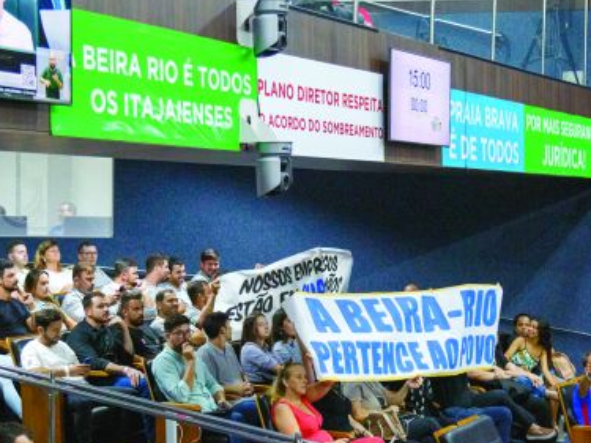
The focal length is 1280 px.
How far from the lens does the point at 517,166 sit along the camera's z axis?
1224 centimetres

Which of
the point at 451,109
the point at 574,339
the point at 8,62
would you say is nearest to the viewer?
the point at 8,62

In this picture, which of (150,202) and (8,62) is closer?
(8,62)

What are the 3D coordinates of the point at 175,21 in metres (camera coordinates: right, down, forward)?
(-0.71, -1.19, 7.67)

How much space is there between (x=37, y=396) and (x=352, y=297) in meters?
2.30

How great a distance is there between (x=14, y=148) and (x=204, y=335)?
2.19m

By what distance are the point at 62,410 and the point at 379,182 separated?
8278 mm

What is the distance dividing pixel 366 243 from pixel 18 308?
287 inches

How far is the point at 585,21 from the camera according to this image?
15023mm

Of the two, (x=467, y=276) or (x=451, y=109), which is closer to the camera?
(x=451, y=109)

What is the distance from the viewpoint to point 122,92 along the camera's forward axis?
23.5 ft

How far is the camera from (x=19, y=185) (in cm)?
1654

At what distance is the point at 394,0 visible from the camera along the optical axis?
410 inches

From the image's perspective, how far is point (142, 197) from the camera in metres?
17.3

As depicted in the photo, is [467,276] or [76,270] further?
[467,276]

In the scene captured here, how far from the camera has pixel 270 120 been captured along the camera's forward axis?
8401 mm

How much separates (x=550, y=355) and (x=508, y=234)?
3736 mm

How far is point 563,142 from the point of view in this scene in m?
13.5

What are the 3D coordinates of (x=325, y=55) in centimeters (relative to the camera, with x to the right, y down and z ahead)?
(22, -119, 918)

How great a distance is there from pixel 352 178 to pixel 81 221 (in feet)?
11.9

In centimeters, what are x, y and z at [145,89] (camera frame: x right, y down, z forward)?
(-85, -75, 731)

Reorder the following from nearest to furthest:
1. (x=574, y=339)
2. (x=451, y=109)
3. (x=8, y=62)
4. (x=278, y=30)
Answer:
1. (x=8, y=62)
2. (x=278, y=30)
3. (x=451, y=109)
4. (x=574, y=339)

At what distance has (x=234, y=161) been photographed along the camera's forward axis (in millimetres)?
9189
